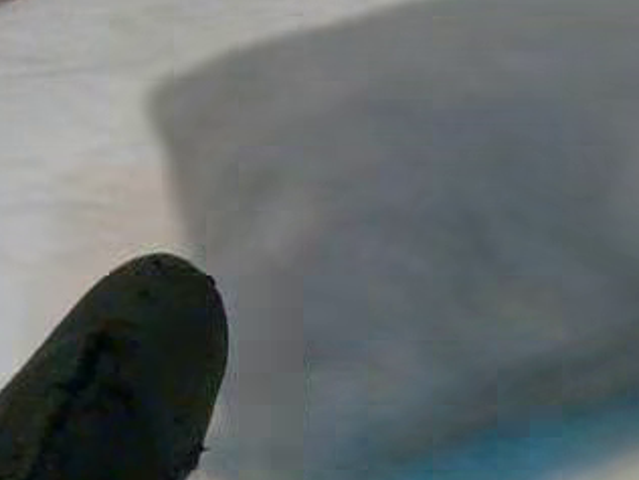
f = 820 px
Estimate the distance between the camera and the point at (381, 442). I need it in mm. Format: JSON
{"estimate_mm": 239}
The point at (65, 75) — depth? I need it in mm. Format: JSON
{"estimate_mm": 586}
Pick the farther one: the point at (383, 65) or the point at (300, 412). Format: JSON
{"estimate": "point at (383, 65)"}
